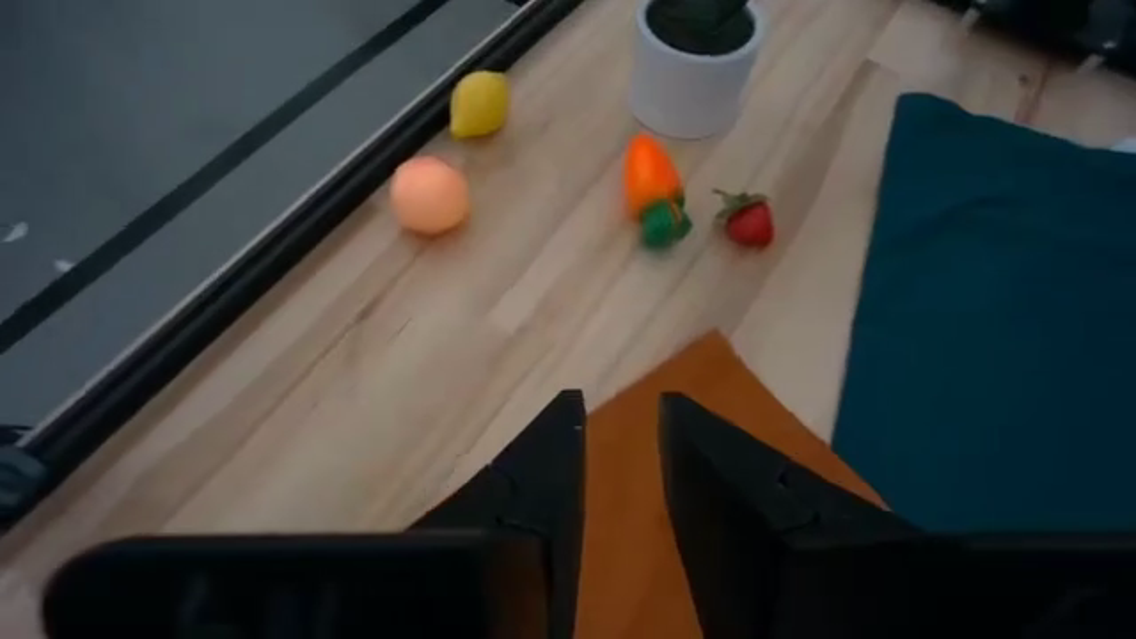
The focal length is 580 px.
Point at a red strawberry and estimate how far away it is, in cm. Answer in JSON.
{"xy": [748, 213], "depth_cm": 39.9}
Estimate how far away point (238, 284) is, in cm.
37.3
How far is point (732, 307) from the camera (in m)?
0.39
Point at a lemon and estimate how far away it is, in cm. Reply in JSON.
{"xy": [480, 103], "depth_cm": 43.1}
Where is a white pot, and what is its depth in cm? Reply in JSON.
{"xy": [687, 87], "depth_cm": 41.9}
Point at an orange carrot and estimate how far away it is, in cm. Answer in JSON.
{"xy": [652, 183], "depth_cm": 39.7}
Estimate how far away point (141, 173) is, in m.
1.49
